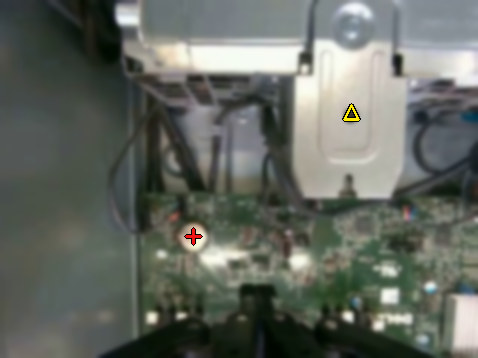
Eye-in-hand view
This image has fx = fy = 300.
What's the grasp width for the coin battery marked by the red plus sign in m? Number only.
0.020
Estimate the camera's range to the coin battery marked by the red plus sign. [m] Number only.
0.210
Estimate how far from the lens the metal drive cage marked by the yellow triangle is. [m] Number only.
0.127
